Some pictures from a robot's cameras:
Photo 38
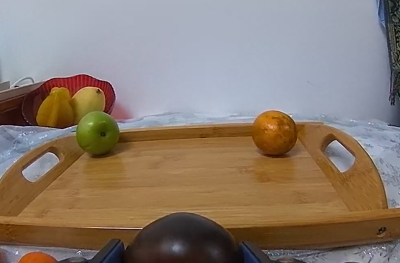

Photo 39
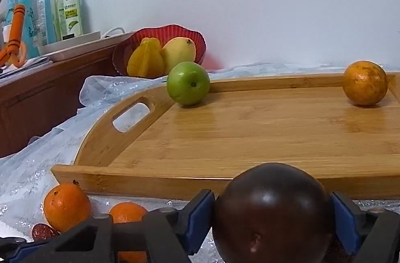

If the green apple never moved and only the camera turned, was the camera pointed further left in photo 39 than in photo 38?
yes

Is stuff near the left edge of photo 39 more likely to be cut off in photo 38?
yes

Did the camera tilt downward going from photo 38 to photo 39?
yes

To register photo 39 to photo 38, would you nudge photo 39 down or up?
down

